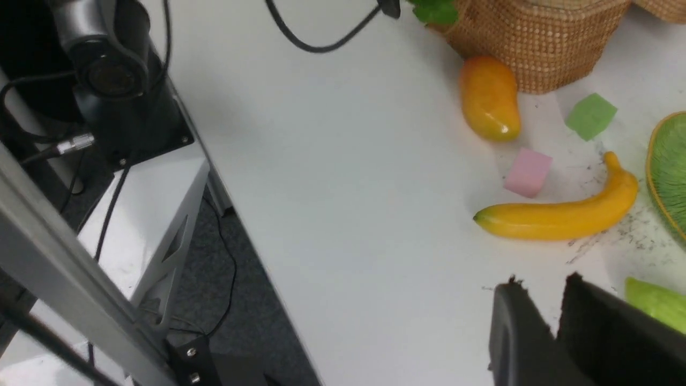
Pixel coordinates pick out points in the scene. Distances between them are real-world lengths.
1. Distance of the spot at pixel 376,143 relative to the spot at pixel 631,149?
301 mm or so.
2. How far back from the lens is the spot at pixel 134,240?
The camera is 552 mm from the spot at pixel 134,240.
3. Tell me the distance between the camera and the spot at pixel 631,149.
Maybe 577 mm.
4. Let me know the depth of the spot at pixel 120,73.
Approximately 459 mm.
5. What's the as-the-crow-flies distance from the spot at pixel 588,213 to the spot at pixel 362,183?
Approximately 234 mm.
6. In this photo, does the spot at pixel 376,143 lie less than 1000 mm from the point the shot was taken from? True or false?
true
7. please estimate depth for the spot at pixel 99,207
The spot at pixel 99,207 sits about 551 mm away.
